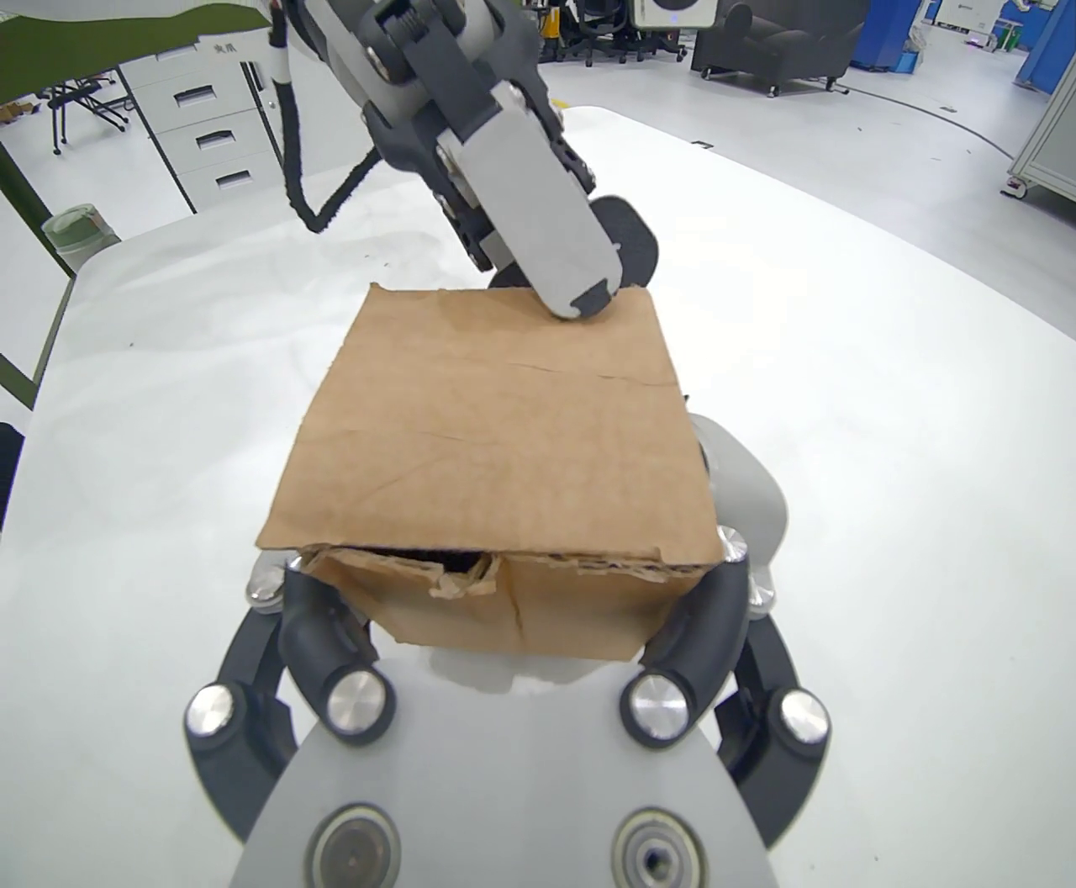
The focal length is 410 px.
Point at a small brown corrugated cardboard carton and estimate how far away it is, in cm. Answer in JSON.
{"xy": [494, 476], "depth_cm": 7.8}
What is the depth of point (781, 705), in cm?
6.7
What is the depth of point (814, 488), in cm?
17.5
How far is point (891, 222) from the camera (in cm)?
164.1
